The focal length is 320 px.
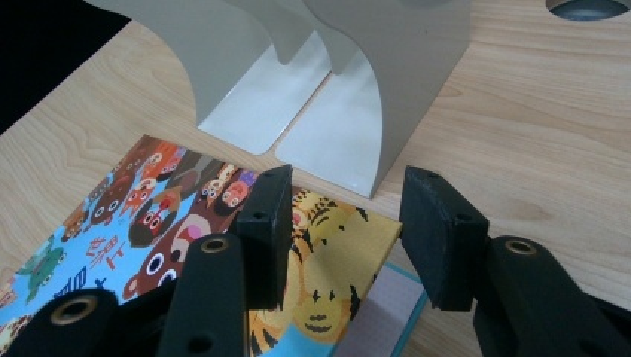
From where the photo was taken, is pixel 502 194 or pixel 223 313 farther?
pixel 502 194

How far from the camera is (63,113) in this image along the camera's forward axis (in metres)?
0.398

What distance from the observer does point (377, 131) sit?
0.211 meters

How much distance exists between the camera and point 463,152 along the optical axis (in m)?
0.183

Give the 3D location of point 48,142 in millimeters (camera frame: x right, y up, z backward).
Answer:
(-308, 43, -371)

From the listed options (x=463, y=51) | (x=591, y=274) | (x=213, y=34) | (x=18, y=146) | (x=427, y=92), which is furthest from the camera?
(x=18, y=146)

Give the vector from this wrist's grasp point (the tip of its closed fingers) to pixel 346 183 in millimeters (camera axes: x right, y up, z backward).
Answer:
(10, 6, -86)

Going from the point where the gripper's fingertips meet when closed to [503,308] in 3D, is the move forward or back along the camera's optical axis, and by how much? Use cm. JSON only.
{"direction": "back", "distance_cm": 5.1}

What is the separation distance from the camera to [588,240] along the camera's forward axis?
14.0 centimetres

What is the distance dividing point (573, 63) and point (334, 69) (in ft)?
0.504

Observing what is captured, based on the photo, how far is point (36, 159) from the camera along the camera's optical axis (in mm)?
357

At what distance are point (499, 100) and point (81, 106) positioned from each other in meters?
0.444

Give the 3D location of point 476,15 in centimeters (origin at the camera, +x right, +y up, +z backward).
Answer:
(12.1, 12.2, -23.8)

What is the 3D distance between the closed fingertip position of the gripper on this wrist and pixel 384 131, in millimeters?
69

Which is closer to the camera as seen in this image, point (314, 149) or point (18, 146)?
point (314, 149)

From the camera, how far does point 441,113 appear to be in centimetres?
20.2

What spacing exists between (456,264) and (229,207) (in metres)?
0.159

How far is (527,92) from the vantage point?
189 millimetres

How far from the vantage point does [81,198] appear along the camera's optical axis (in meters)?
0.287

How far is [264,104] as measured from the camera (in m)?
0.266

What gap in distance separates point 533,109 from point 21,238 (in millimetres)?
410

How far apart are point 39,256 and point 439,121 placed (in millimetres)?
310

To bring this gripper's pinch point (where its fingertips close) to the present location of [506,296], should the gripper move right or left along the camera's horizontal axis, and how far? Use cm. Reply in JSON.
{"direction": "right", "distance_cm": 2.7}

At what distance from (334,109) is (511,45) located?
0.408ft

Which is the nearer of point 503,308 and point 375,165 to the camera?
point 503,308

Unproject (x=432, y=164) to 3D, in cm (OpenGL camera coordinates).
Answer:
(6.8, 0.9, -18.5)

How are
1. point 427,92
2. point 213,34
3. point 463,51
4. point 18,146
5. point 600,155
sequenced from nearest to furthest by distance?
point 600,155 < point 427,92 < point 463,51 < point 213,34 < point 18,146
